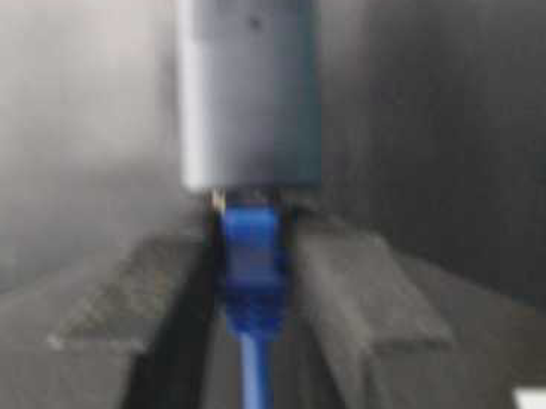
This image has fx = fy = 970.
Order the surface at x=381, y=195 and the surface at x=217, y=121 by distance to the camera: which is closest?
=> The surface at x=217, y=121
Order the surface at x=360, y=66 and the surface at x=219, y=39 by distance to the camera: which is closest?
=> The surface at x=219, y=39
Order the surface at x=516, y=284 and the surface at x=261, y=357 by distance to the camera: which is closest?
=> The surface at x=261, y=357
Estimate how far from the lens the surface at x=454, y=180 is. Use mm.
=> 226 millimetres
Taking depth into account, what's the distance between the surface at x=261, y=357 and the surface at x=219, y=39? Use mm.
=> 57 millimetres
How far apart, point to point, are the surface at x=381, y=195 and the surface at x=360, y=66? Use mm.
=> 33 millimetres
